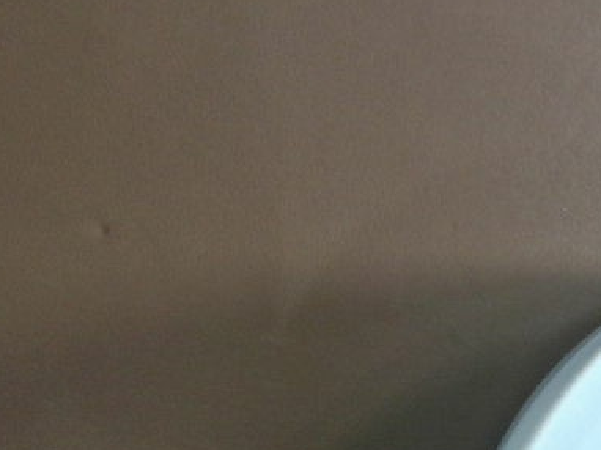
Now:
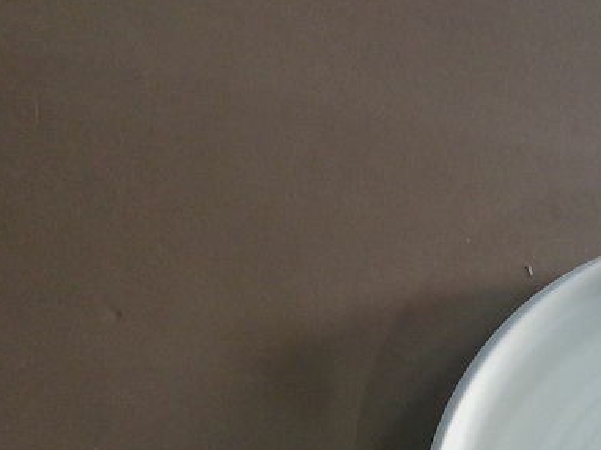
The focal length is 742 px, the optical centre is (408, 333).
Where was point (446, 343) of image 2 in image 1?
[516, 329]
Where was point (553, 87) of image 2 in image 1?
out of view
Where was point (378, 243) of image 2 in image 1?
[459, 191]
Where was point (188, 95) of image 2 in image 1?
out of view
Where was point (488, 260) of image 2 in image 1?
[583, 236]
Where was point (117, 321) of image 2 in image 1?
[106, 236]
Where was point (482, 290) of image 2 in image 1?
[569, 271]
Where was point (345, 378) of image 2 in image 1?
[390, 354]
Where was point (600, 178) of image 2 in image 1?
out of view
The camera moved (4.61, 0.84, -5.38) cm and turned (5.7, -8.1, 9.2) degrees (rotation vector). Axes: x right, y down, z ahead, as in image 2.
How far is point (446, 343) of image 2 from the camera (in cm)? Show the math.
Match in image 1: (516, 329)
Lens distortion: small
Without the rotation = (516, 329) rotated by (-5.7, 8.1, -9.2) degrees = (630, 377)
Disparity in x = 630 - 446 = 184 px
Pixels from centre = 630 - 408 = 222 px
Depth = (focal length · move right - pixels from centre · move ahead) / disparity = (742 · 4.61 - 222 · (-5.38)) / 184 = (3420.62 - (-1194.36)) / 184 = 4614.98 / 184 = 25.1 cm
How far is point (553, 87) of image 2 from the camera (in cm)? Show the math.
Match in image 1: out of view, so can't triangulate
Depth ≈ 25.3 cm
